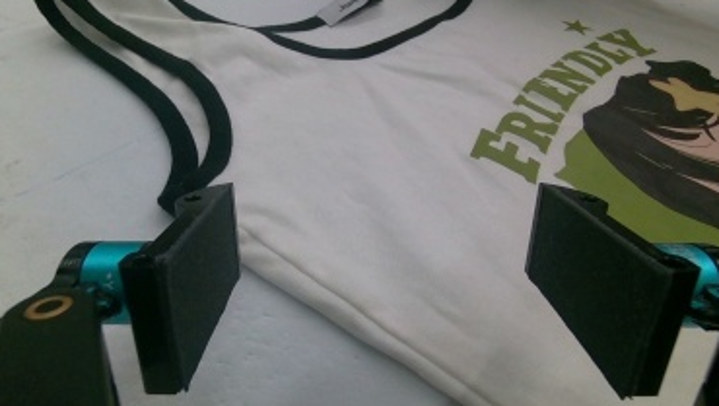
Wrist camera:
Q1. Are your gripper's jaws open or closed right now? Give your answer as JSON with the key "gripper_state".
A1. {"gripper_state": "open"}

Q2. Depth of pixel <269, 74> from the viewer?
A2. 21.5 cm

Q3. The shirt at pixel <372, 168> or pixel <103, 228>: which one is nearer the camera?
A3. pixel <103, 228>

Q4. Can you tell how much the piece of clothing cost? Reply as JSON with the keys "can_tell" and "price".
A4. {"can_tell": false, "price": null}

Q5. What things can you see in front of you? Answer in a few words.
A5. A printed garment on a pale surface, and my gripper's jaws.

